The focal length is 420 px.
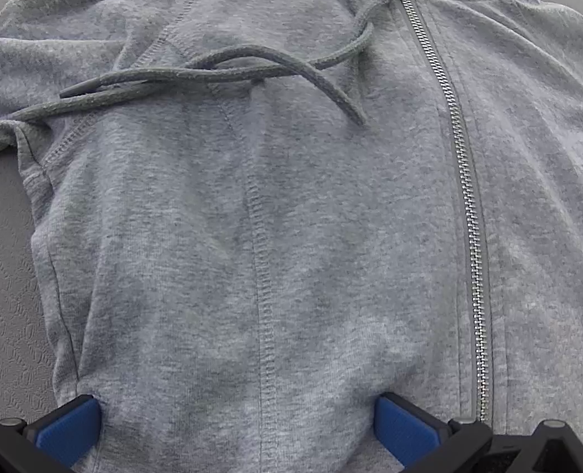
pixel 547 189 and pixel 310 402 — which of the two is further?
pixel 547 189

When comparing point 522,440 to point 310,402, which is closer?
point 522,440

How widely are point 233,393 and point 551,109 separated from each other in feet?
0.754

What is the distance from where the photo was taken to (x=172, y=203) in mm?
149

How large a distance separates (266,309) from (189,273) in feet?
0.100

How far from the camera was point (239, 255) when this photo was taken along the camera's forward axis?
0.507 ft

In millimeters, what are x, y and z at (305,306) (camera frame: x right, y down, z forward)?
(5, 25, 149)

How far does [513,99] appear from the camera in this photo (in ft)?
0.649

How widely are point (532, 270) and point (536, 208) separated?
31 millimetres

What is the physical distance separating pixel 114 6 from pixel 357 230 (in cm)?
16.7

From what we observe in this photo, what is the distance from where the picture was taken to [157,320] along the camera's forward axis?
13.4cm

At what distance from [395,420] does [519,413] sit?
7.6 cm

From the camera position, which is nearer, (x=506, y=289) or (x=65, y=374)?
(x=65, y=374)

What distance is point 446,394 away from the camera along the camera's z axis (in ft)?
0.475

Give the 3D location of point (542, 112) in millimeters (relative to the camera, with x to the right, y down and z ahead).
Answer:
(142, -74, 197)

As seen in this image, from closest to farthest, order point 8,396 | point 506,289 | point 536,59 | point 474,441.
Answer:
point 474,441, point 8,396, point 506,289, point 536,59

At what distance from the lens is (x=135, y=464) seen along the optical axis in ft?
0.393

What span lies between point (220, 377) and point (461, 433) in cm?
8.1

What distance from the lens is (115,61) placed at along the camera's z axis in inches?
6.67

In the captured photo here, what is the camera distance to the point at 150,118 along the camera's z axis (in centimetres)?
16.2

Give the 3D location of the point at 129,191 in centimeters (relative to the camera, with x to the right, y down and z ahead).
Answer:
(-5.9, -1.8, 14.6)

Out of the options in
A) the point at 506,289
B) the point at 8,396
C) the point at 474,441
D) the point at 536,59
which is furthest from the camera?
the point at 536,59

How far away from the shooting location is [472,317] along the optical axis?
15.7 cm
